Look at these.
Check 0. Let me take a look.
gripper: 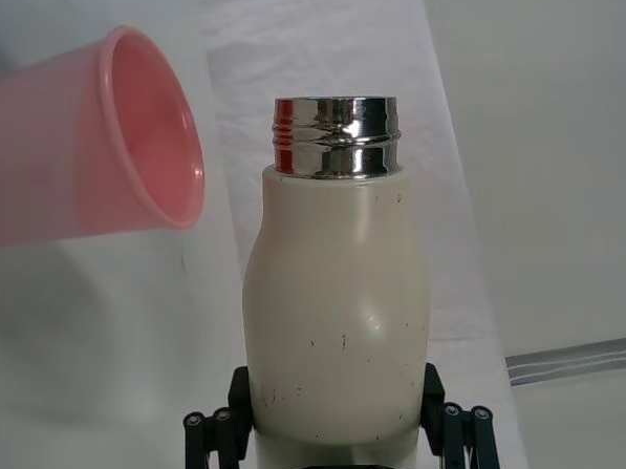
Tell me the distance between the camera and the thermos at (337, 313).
117 millimeters.
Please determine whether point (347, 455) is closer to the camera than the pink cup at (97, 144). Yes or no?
No.
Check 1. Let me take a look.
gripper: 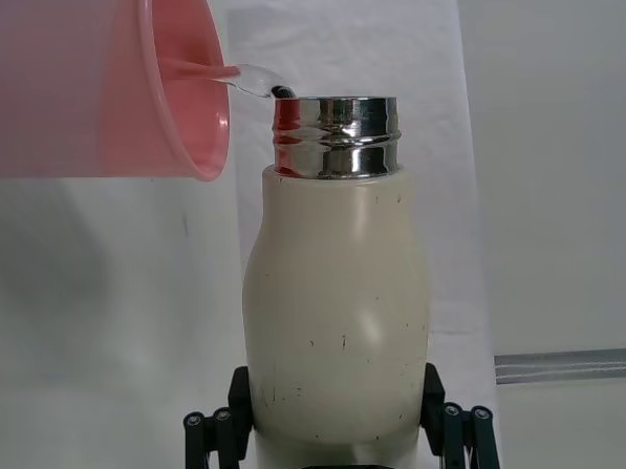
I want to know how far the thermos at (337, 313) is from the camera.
117 millimeters.
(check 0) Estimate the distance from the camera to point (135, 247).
274 millimeters.
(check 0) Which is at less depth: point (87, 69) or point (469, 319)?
Point (87, 69).
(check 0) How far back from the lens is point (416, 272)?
127 millimeters.
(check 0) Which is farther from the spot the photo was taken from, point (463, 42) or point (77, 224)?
Point (463, 42).
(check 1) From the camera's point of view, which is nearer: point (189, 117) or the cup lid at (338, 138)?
The cup lid at (338, 138).
